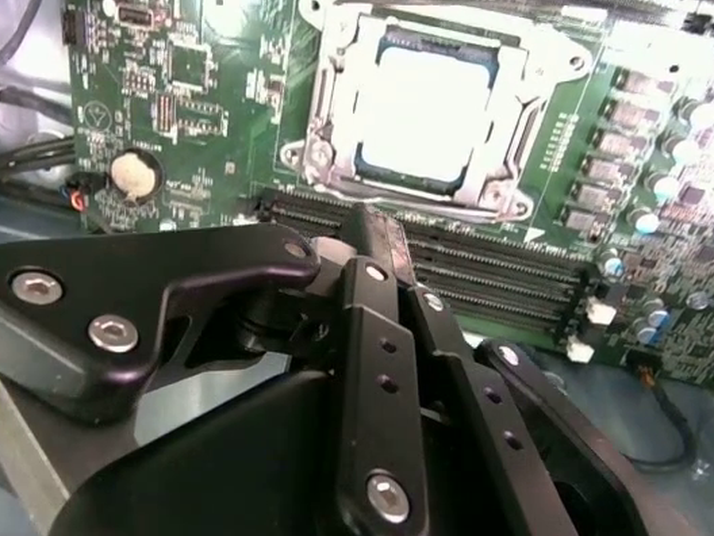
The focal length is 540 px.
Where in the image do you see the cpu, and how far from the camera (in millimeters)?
(429, 103), 197 millimeters

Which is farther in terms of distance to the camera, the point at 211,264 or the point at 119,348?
the point at 211,264

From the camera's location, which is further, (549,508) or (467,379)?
(467,379)

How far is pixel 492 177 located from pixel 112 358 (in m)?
0.173

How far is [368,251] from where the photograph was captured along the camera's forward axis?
13.5 cm

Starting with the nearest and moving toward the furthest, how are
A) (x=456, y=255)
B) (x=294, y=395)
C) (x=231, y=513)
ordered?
1. (x=231, y=513)
2. (x=294, y=395)
3. (x=456, y=255)

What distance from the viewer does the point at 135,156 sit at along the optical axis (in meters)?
0.223

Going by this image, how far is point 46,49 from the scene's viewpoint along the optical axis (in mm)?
227

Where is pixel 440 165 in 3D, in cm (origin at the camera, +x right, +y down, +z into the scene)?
(3.2, -3.9, 20.8)

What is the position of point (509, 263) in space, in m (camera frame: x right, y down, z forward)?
(0.064, -0.002, 0.230)

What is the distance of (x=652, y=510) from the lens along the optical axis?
3.56 inches

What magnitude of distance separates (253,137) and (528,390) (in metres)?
0.154

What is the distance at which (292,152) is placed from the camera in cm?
22.0

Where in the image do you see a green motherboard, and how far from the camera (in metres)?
(189, 80), 0.211 metres

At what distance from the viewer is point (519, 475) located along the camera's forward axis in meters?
0.077

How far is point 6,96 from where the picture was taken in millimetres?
238

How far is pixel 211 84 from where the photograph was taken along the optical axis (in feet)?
0.691

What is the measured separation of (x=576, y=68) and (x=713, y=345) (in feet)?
0.454

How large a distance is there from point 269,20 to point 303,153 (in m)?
0.051
